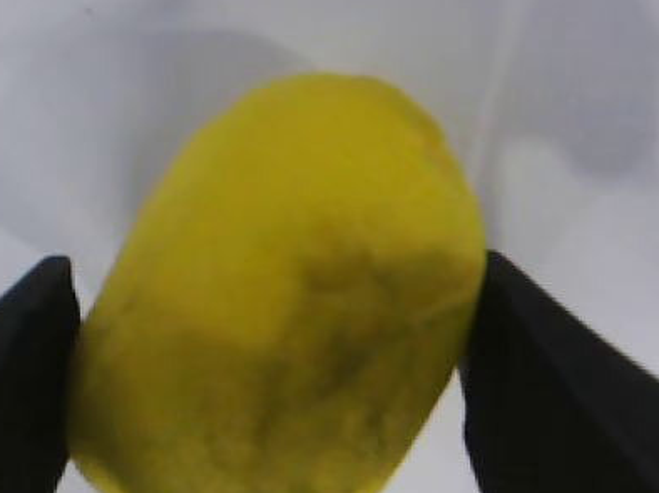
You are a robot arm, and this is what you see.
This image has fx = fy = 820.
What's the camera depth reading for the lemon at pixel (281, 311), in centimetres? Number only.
9.5
